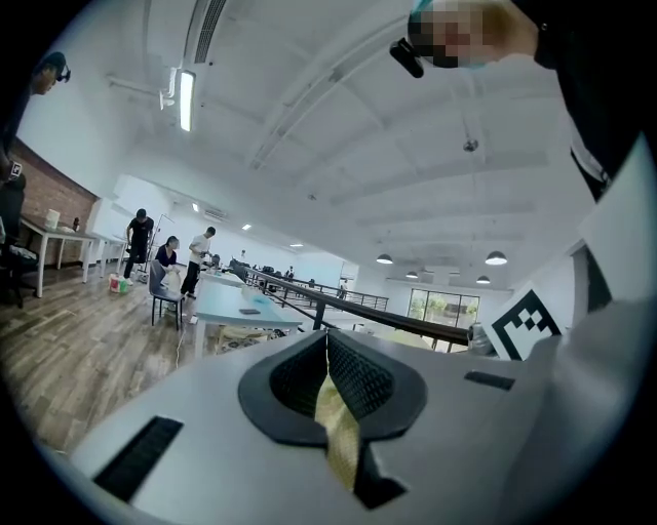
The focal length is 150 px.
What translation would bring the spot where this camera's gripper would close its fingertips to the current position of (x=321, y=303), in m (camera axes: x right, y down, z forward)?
(-0.050, 0.351, 1.186)

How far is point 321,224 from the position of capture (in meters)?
4.69

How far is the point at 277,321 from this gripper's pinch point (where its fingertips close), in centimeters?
110.8

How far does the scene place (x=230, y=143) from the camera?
2462 mm

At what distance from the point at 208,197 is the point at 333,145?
2.75m

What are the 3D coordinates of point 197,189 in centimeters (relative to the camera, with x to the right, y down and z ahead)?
(-267.4, -139.2, 250.8)

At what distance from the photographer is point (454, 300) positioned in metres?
4.99

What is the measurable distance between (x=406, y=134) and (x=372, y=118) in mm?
618

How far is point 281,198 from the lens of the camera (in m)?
3.80

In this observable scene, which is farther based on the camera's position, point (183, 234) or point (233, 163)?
point (183, 234)

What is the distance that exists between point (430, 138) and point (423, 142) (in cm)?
13.5

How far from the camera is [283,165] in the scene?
324.7cm

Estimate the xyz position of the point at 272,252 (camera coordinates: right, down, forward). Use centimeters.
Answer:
(-214.3, -13.3, 593.6)

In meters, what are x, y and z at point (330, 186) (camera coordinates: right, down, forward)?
(0.089, -1.857, 3.885)

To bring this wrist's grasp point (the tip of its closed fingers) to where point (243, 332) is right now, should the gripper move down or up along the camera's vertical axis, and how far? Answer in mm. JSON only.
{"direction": "down", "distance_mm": 447}

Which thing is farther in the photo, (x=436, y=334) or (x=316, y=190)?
(x=316, y=190)

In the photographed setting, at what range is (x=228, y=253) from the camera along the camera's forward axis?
5337mm

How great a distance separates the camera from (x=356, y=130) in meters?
2.13

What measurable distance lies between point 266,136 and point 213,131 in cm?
121.2

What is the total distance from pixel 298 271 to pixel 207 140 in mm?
4876

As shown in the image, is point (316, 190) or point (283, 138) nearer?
point (283, 138)

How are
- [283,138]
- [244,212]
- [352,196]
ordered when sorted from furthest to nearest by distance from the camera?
[352,196] → [244,212] → [283,138]

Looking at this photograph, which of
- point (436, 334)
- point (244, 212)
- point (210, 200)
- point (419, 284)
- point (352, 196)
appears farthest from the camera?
point (419, 284)

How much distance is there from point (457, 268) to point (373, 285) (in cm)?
344.3

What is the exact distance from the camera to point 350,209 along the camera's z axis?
15.509 feet

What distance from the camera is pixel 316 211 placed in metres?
4.52

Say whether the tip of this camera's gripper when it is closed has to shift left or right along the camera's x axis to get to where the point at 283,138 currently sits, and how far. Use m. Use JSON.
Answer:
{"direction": "left", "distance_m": 0.767}
